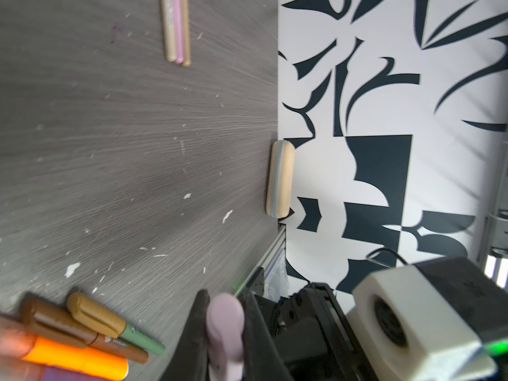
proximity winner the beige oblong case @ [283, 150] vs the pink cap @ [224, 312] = pink cap
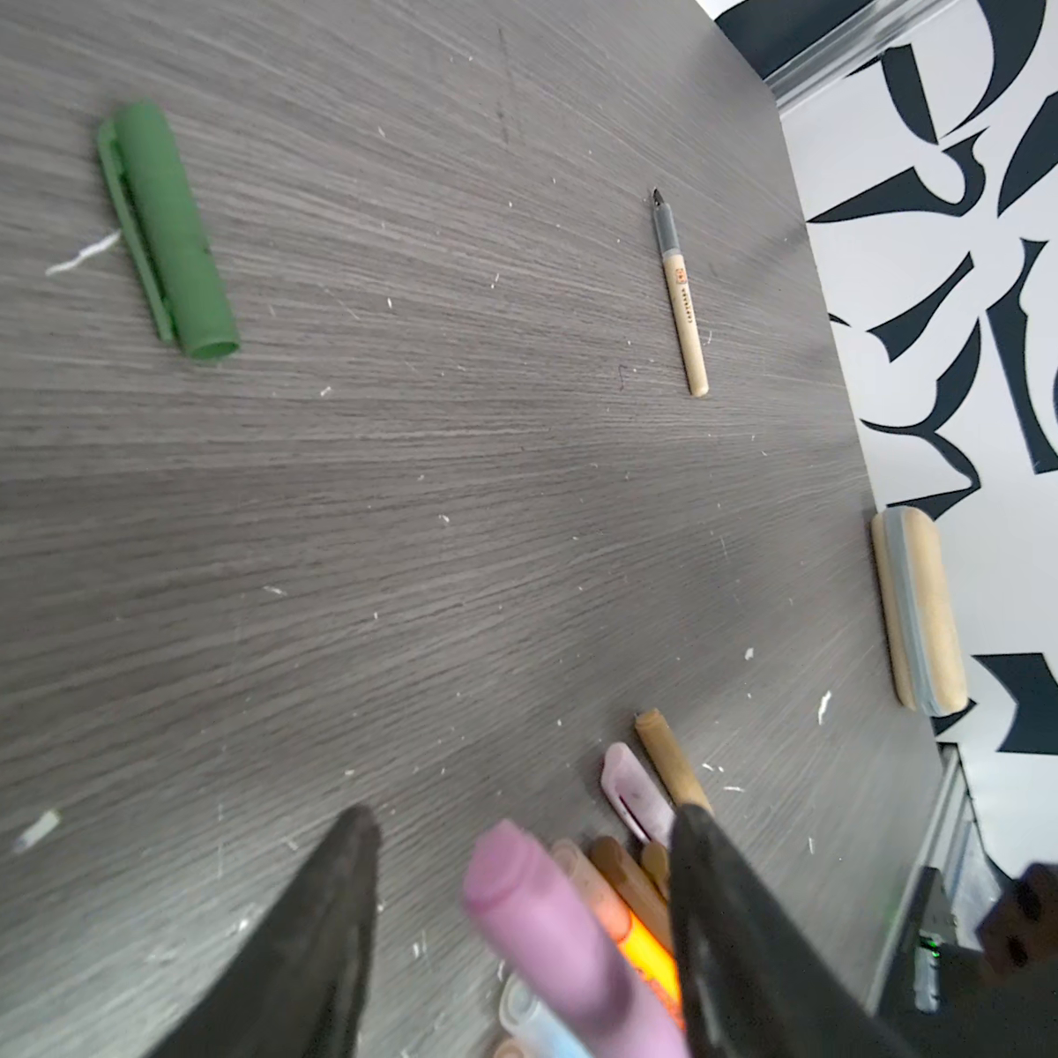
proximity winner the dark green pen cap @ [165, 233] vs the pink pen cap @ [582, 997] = pink pen cap
